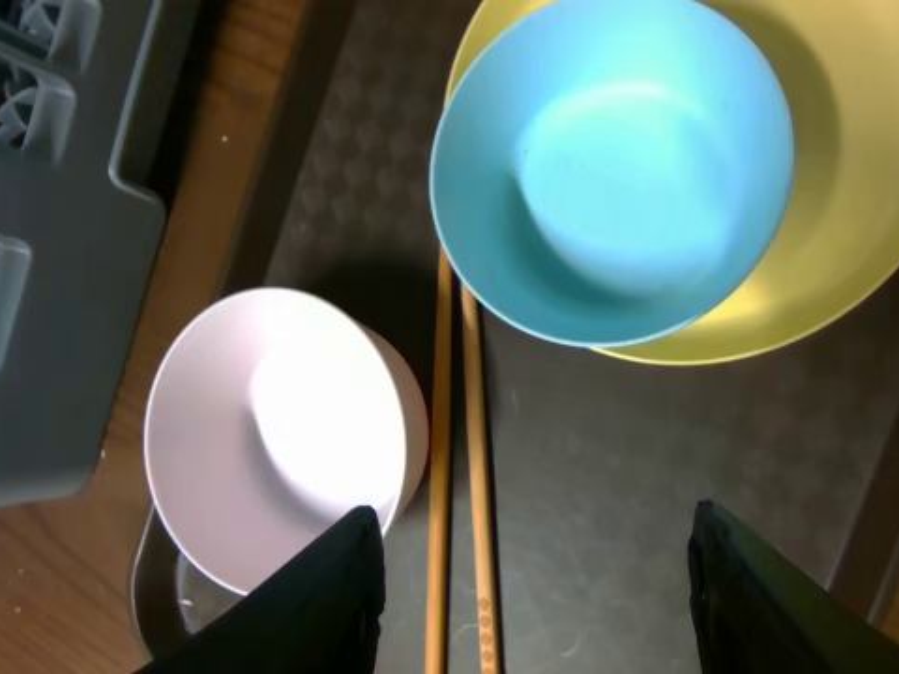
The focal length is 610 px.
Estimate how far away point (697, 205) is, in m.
0.230
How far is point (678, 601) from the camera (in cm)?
23.4
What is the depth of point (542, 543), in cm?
25.0
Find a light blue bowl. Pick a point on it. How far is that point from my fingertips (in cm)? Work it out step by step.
Where the fingertips would meet: at (522, 557), depth ~ 9.5 cm
Light blue bowl: at (611, 158), depth ~ 24.0 cm
Ahead = object depth - fingertip depth = 24.0 - 9.5 = 14.5 cm
Right of the fingertips ~ 3.5 cm
Down from the fingertips ~ -10.4 cm
Total distance = sqrt(ahead**2 + right**2 + down**2) = sqrt(14.5**2 + 3.5**2 + (-10.4)**2) = 18.2 cm
